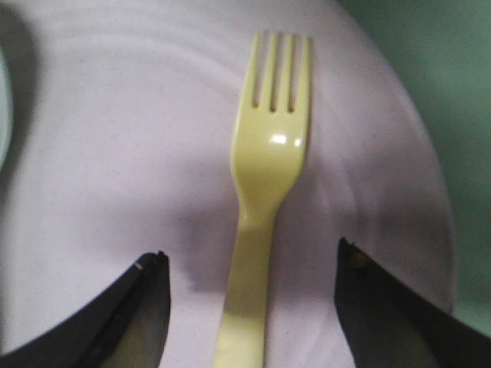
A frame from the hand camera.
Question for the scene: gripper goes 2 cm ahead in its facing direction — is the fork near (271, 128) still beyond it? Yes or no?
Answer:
yes
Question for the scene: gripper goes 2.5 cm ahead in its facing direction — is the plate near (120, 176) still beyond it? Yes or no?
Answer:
yes
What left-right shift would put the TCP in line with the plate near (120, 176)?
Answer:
About 2.0 in to the left.
